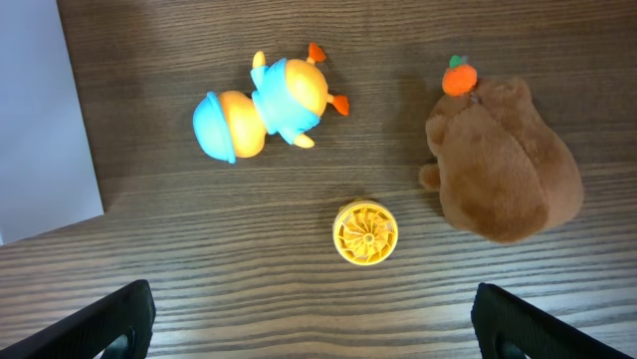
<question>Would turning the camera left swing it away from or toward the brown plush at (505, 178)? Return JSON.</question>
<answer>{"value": "away from"}</answer>
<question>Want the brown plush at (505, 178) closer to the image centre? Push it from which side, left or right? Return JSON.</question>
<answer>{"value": "right"}</answer>
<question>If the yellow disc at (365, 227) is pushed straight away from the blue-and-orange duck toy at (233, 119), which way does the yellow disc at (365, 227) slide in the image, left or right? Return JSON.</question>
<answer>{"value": "right"}</answer>
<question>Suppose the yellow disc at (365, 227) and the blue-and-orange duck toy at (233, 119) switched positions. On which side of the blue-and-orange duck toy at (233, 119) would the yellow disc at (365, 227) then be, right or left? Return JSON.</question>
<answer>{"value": "left"}</answer>
